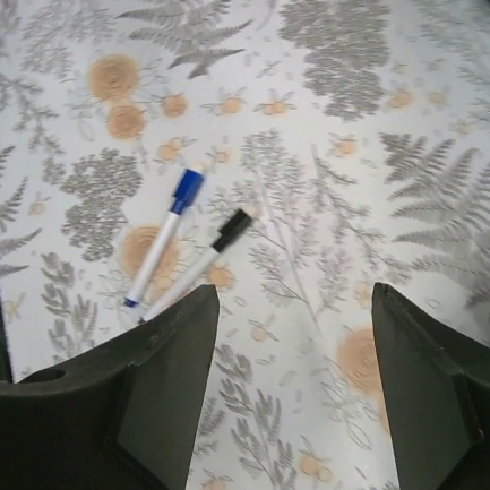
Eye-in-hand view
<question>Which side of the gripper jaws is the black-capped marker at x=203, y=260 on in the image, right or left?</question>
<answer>Left</answer>
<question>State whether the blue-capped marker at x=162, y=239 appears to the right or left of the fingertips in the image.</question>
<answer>Left</answer>
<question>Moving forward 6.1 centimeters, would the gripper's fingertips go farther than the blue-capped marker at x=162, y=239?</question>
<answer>No</answer>
